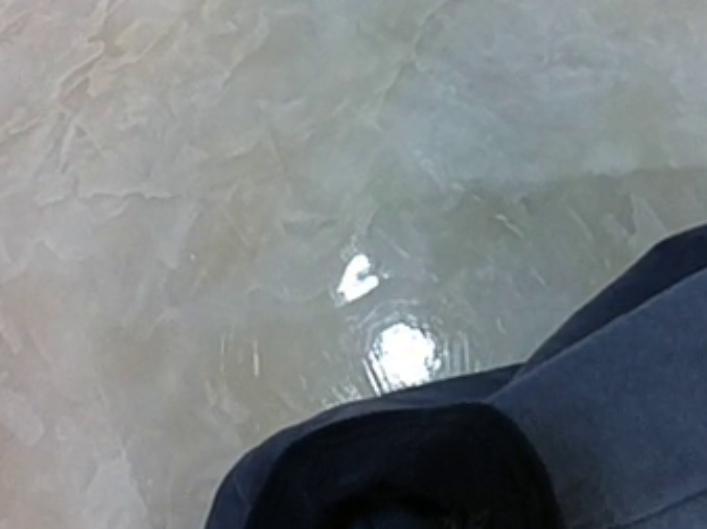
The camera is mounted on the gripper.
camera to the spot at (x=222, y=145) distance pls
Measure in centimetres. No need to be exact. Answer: 25 centimetres
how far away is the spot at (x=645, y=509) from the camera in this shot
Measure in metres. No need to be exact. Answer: 0.16 metres
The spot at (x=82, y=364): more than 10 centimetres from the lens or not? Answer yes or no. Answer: yes
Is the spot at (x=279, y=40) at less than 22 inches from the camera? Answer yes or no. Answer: yes
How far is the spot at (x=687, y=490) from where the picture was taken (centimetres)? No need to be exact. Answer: 16 centimetres
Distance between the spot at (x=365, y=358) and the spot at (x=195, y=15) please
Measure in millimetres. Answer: 148 millimetres
